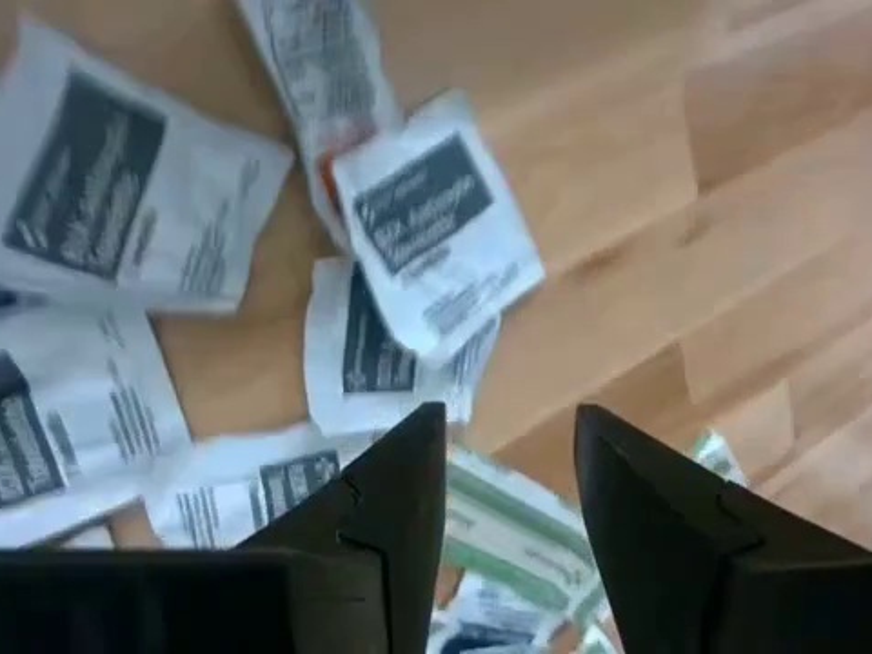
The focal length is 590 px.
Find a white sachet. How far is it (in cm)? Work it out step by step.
Pixel: (102, 208)
Edge pixels: (63, 302), (164, 95)
Span in pixels = √((164 - 63)² + (302 - 95)²) = 230 px
True span ≈ 4.6 cm
Distance from the camera = focal length · true span / span in pixels = 590 · 4.6 / 230 = 11.8 cm
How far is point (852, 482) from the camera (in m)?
0.283
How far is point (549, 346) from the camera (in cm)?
18.1
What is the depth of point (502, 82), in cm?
15.1
